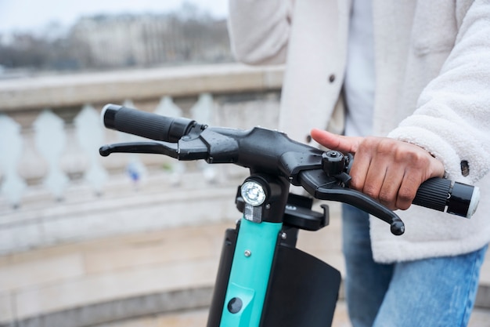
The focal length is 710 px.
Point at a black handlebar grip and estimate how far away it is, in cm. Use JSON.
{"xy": [145, 123], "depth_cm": 111.3}
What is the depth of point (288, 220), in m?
1.111
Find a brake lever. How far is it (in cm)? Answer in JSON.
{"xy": [161, 149], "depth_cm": 102.4}
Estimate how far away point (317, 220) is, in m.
1.115
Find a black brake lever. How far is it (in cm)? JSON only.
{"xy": [347, 197], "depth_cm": 90.9}
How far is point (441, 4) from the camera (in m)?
1.170
